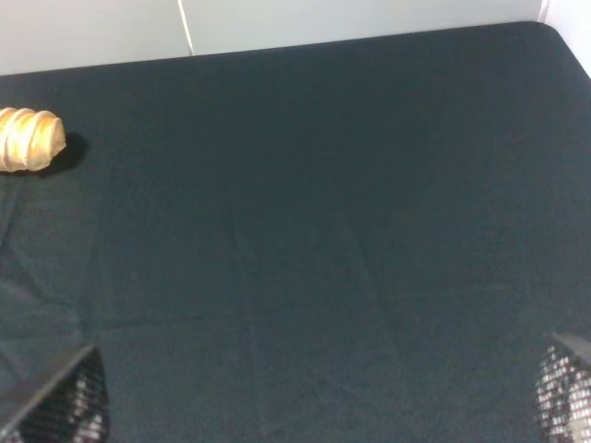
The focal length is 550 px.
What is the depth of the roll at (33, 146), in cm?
51.4
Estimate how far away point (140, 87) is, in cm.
62.2
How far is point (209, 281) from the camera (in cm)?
42.9
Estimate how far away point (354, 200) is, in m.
0.479
